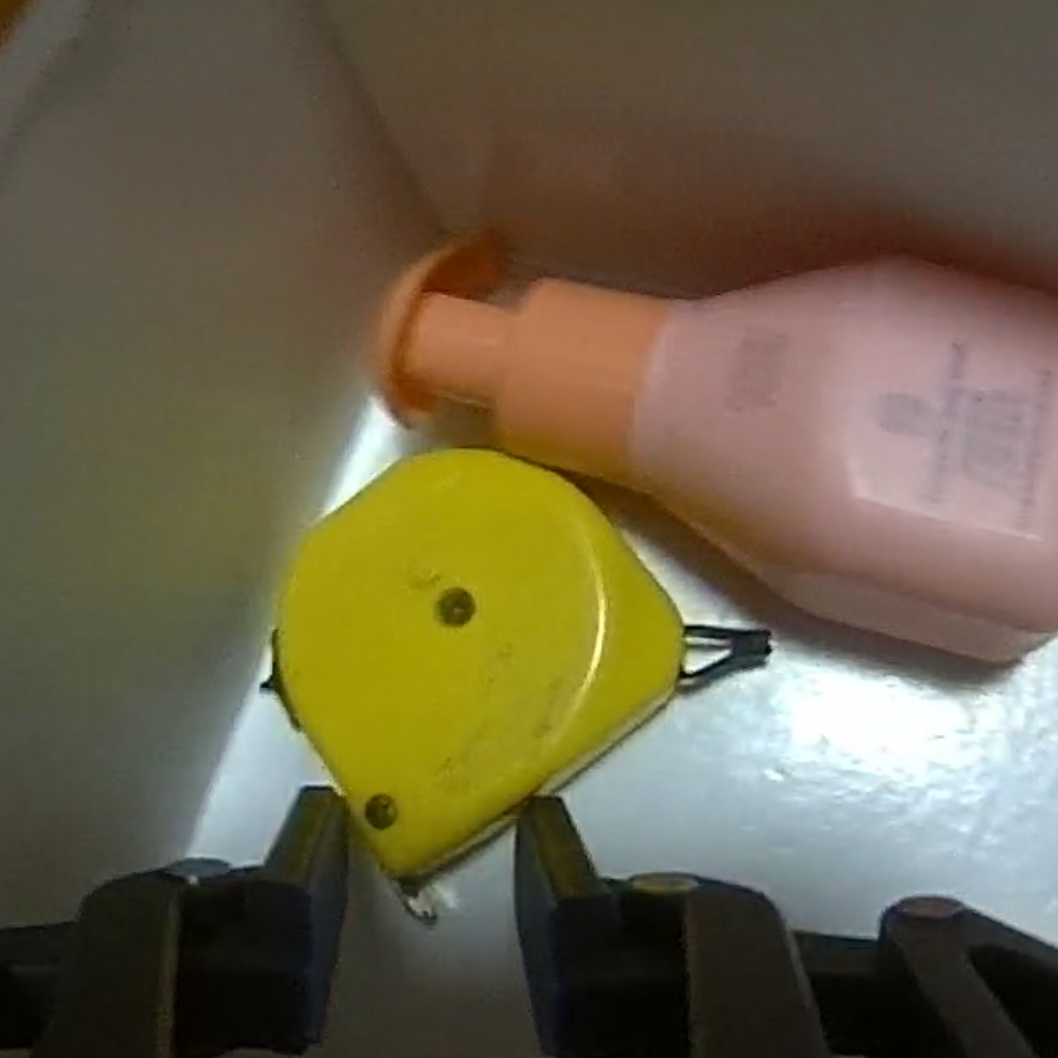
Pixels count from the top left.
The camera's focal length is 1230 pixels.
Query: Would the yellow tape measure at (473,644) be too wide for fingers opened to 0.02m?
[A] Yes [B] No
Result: A
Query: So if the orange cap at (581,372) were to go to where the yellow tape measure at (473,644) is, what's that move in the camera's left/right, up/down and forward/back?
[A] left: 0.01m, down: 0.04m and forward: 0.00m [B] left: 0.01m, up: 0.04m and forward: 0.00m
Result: A
